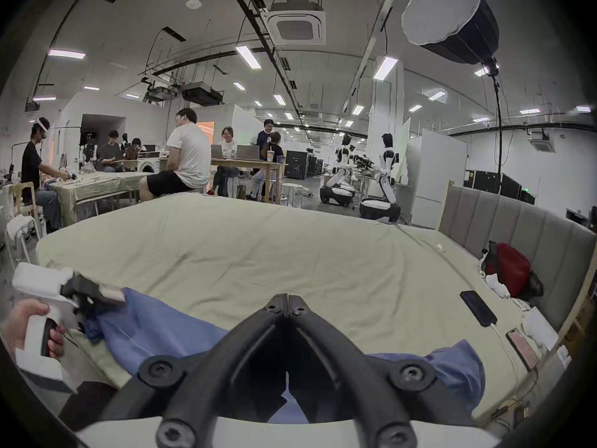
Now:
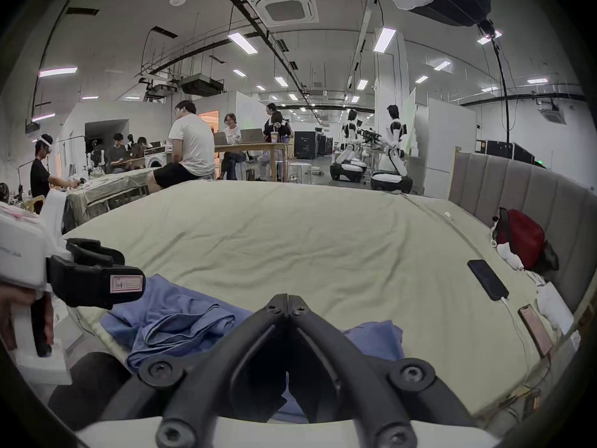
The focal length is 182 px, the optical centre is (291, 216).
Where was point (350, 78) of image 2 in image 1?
[346, 102]
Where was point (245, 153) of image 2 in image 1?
[238, 168]
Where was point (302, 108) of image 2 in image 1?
[296, 128]
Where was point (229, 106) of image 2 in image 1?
[226, 118]
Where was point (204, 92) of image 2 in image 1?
[203, 101]
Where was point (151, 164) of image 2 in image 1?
[143, 168]
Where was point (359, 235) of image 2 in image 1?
[363, 267]
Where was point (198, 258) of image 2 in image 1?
[207, 286]
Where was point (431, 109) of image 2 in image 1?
[424, 140]
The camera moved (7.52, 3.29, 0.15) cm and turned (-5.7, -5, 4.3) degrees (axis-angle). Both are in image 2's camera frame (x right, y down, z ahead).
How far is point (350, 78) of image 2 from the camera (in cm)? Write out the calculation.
In image 1: (346, 102)
Lens distortion: too large to triangulate
Depth ~ 583.5 cm
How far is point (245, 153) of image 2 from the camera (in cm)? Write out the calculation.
In image 1: (238, 168)
Lens distortion: small
Without the rotation = (238, 168) rotated by (5.7, 5, -4.3) degrees = (249, 153)
Disparity in x = 249 - 245 = 4 px, too small to triangulate
Depth ~ 304.5 cm
